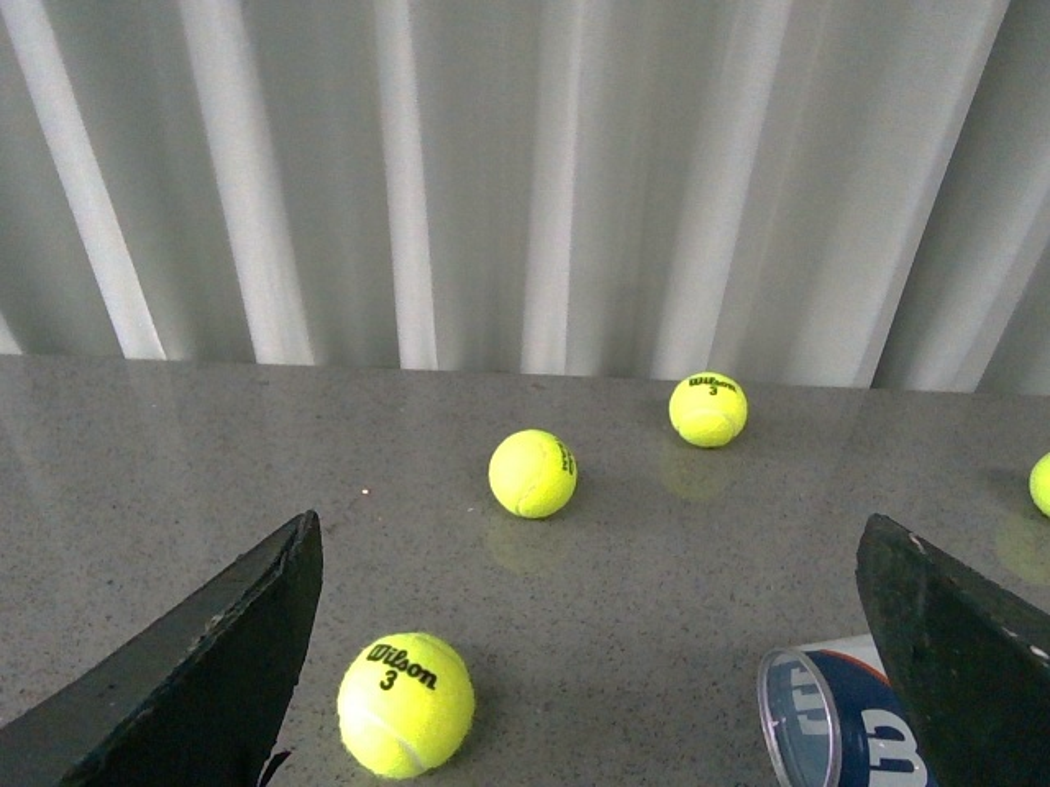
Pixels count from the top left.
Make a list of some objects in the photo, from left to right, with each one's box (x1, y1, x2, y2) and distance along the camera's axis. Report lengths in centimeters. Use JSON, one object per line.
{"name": "yellow tennis ball", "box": [336, 633, 476, 779], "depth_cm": 30.3}
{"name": "yellow tennis ball", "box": [489, 430, 578, 518], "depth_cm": 47.4}
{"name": "yellow tennis ball", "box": [669, 372, 748, 448], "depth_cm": 56.9}
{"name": "yellow tennis ball", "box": [1029, 454, 1050, 516], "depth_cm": 54.0}

